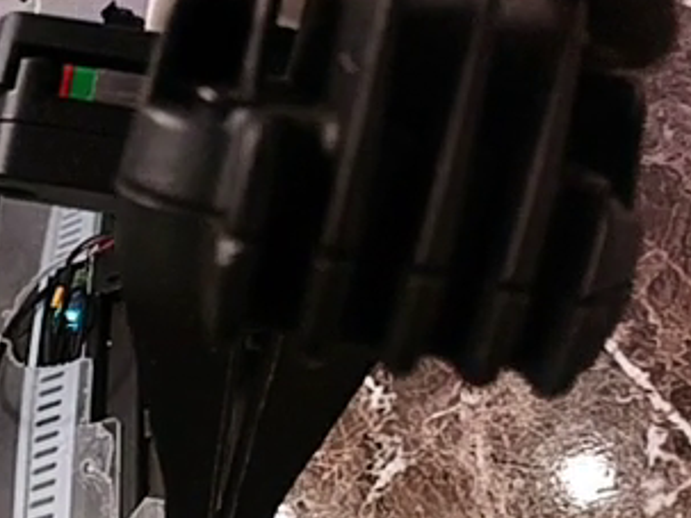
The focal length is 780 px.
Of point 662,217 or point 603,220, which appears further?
point 662,217

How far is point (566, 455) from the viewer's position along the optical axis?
335mm

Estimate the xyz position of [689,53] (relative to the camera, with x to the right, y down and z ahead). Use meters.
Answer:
(0.239, -0.143, 0.496)

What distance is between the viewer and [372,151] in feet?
0.144

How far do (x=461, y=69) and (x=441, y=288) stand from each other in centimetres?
1.3

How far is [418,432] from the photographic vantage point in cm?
36.4

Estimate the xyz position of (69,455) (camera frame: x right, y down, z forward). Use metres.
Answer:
(-0.154, 0.109, 0.410)

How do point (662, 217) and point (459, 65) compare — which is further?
point (662, 217)

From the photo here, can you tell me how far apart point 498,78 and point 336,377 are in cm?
8.3

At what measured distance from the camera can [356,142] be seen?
4.4 centimetres

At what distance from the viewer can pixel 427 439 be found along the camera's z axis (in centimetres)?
36.0

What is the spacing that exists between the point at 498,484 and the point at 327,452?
0.280ft

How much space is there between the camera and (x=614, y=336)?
368mm

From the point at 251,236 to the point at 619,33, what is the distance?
0.026m

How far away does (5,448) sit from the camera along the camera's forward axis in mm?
426

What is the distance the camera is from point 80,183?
0.365 feet

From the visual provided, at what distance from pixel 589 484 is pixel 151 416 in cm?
25.7

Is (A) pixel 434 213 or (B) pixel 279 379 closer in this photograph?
(A) pixel 434 213

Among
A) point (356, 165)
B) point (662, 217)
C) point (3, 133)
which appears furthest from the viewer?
point (662, 217)

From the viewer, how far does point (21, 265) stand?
21.39 inches

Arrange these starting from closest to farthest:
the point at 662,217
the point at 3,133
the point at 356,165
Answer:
the point at 356,165 → the point at 3,133 → the point at 662,217

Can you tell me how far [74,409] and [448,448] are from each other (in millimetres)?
221

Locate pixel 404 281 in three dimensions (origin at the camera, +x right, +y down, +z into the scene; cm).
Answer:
(0.4, 0.1, 4.6)
